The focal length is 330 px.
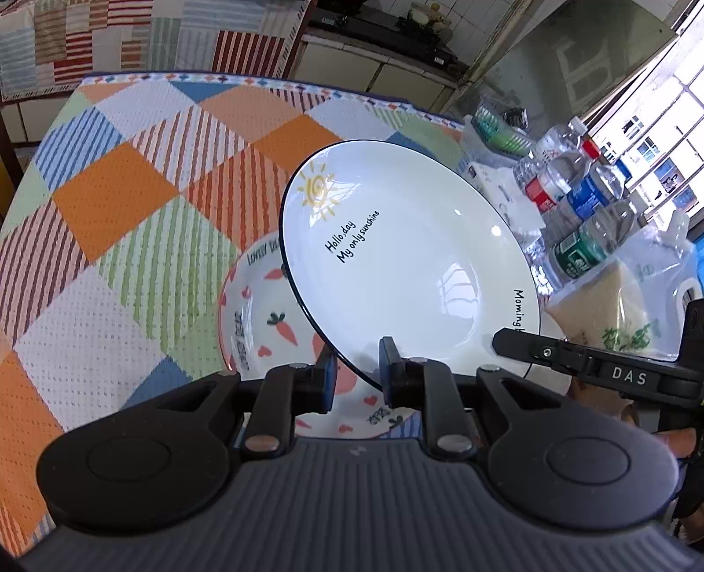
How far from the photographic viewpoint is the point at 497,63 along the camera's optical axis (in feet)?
3.066

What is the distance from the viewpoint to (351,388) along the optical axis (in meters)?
0.264

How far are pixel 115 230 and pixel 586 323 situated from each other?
56.9cm

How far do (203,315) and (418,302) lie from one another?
185mm

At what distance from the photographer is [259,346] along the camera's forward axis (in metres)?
0.248

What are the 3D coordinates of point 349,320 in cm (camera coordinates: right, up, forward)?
(-0.4, -2.6, 17.6)

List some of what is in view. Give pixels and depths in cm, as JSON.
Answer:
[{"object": "tablecloth", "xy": [119, 211], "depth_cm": 27.3}, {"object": "empty sun plate", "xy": [409, 247], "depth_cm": 22.0}, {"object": "bottles", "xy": [577, 198], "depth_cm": 39.8}, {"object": "carrot plate", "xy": [260, 317], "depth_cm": 25.9}]

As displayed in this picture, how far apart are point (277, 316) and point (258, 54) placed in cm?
115.6

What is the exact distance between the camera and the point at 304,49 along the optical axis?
40.57 inches

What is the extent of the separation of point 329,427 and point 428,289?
0.131m

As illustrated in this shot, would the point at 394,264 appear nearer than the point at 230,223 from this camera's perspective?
Yes

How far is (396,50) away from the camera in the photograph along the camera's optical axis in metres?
1.144

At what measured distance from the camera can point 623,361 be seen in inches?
4.79

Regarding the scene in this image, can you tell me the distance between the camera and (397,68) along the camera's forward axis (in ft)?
3.867

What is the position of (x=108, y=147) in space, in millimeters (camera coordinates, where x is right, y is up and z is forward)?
(-307, 154, 300)

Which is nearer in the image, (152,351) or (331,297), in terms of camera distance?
(331,297)

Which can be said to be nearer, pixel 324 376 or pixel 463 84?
pixel 324 376

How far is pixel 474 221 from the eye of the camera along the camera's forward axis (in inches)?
9.52
